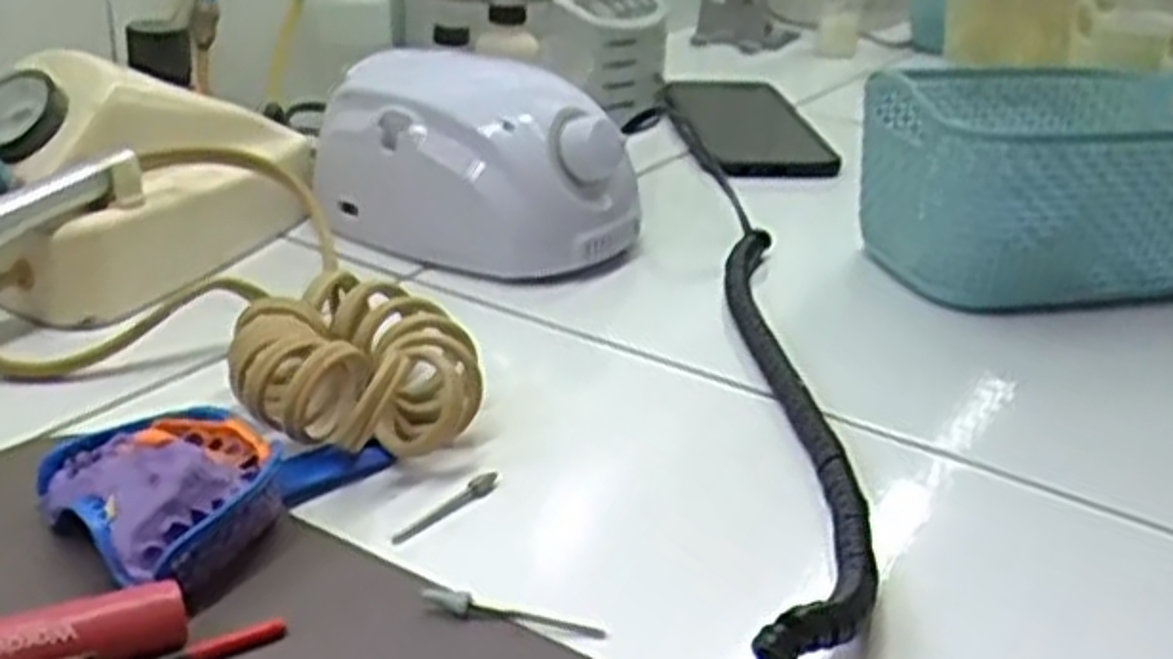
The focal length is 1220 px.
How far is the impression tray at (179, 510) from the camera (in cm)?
36.5
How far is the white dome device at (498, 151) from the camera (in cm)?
56.9
